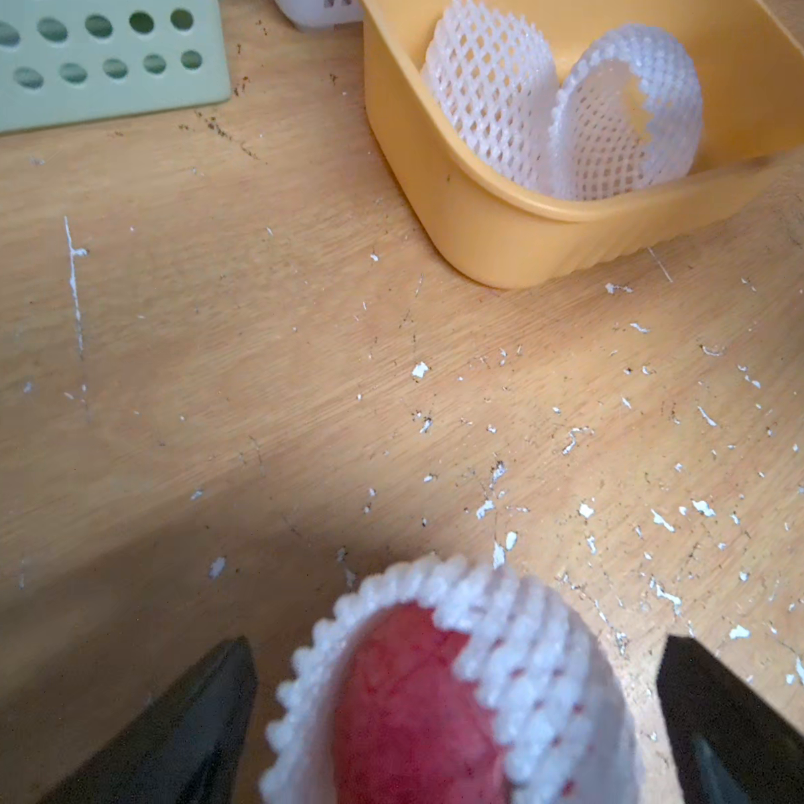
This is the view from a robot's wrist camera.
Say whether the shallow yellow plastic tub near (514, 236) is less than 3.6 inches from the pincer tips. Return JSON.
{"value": false}
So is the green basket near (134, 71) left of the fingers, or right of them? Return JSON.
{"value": "left"}
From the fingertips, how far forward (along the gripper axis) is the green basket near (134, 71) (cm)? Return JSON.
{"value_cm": 16}
